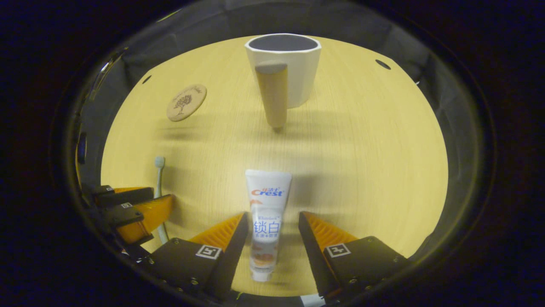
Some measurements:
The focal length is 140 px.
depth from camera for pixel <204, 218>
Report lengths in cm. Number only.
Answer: 15
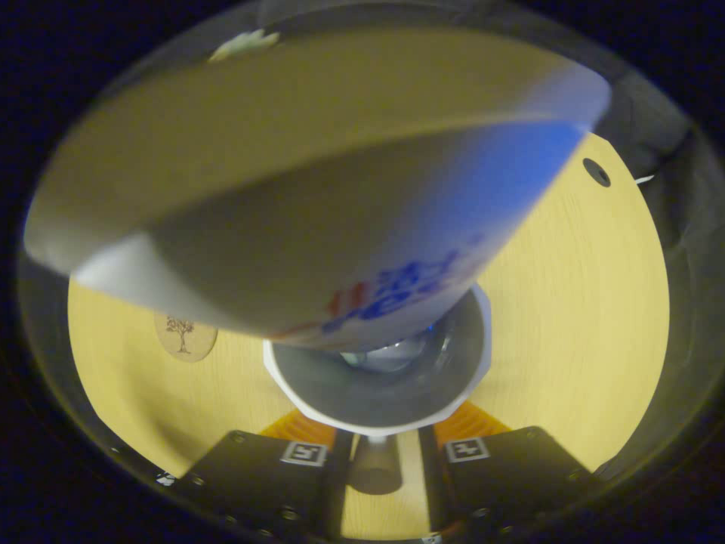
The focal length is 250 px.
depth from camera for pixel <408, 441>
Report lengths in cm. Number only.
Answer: 14
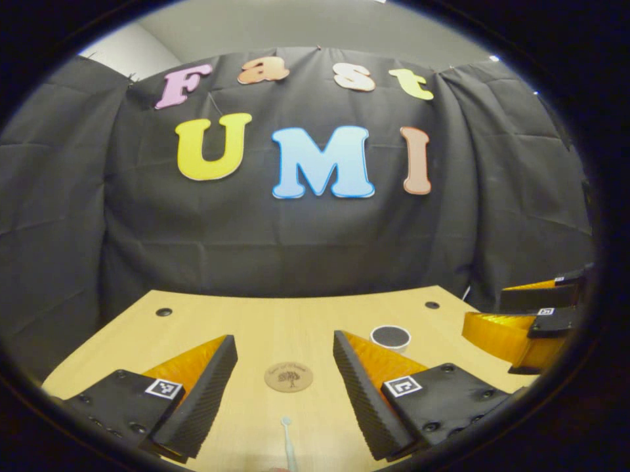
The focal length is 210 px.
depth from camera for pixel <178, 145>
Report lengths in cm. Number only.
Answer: 71
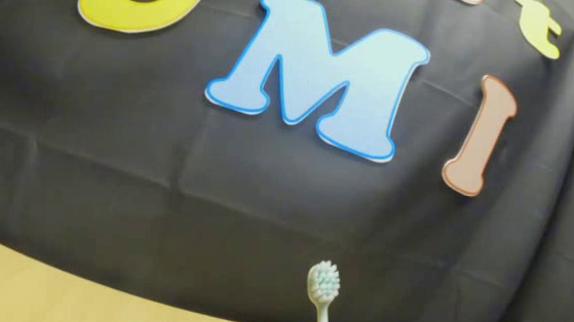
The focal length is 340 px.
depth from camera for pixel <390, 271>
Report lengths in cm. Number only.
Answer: 67
